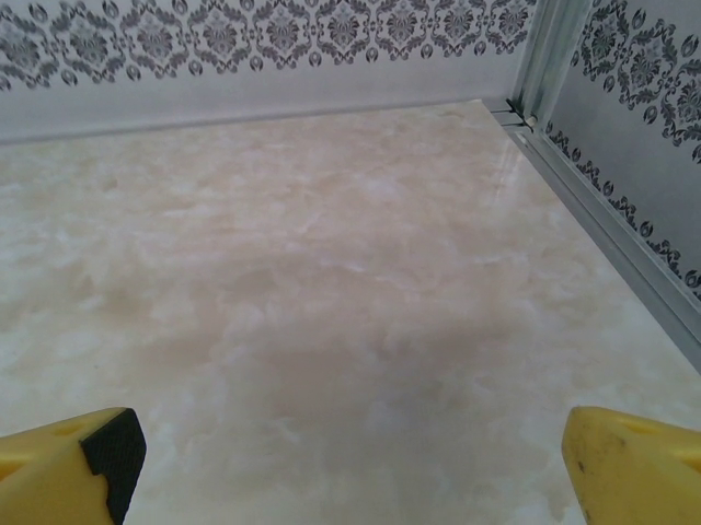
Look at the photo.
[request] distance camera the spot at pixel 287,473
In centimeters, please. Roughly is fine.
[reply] 21 centimeters
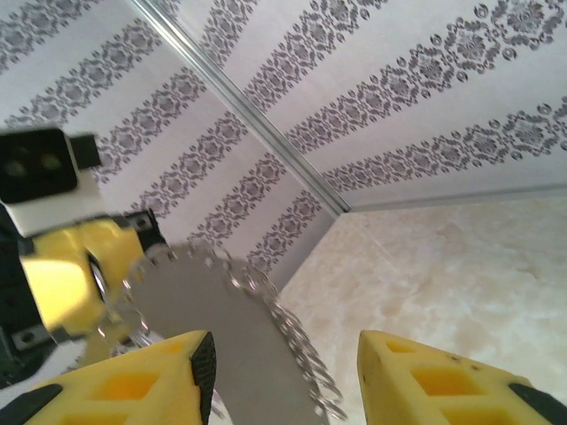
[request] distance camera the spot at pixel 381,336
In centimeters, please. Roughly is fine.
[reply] 8 centimeters
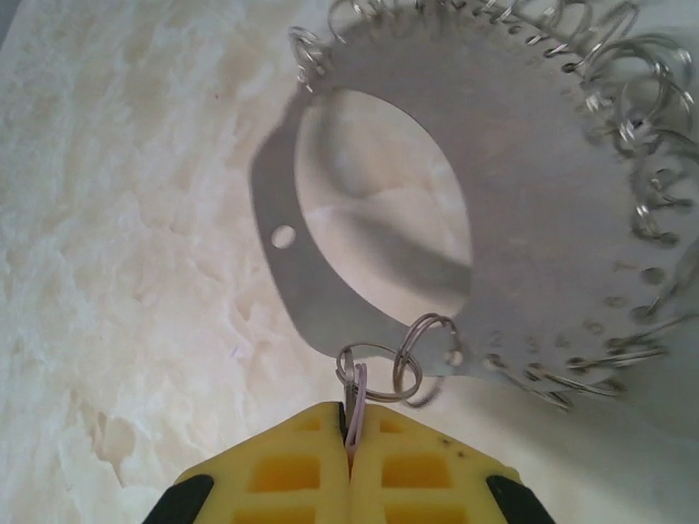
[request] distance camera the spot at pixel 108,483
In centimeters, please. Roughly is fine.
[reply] 22 centimeters
